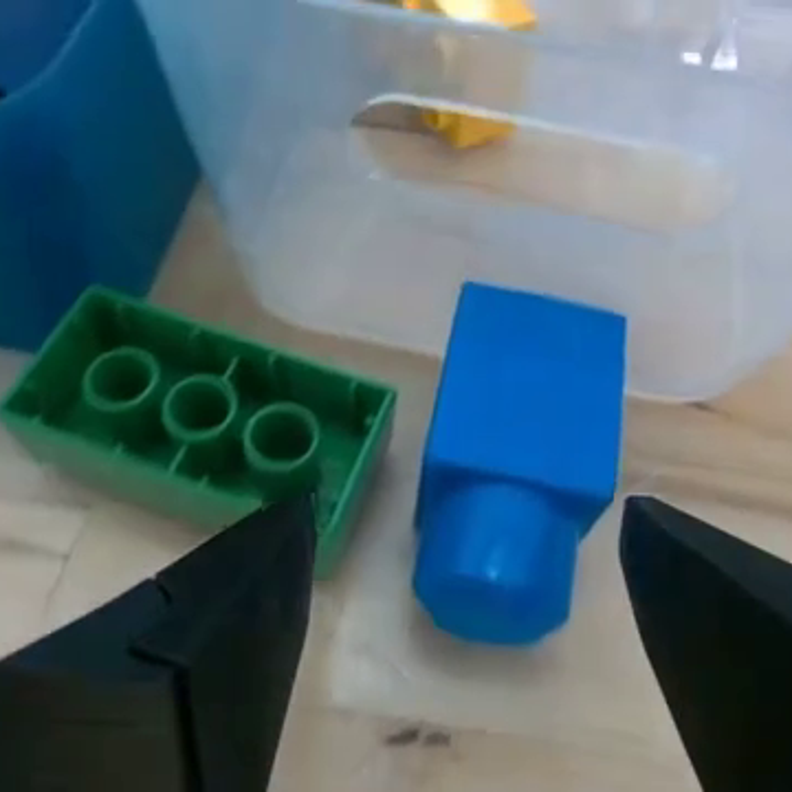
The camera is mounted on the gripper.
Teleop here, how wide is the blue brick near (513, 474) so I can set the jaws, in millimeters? 30 mm.
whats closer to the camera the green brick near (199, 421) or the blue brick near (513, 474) The blue brick.
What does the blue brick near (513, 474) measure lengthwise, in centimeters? 6.2 cm.
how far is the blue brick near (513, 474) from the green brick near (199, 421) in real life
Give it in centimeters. 6.0 cm.
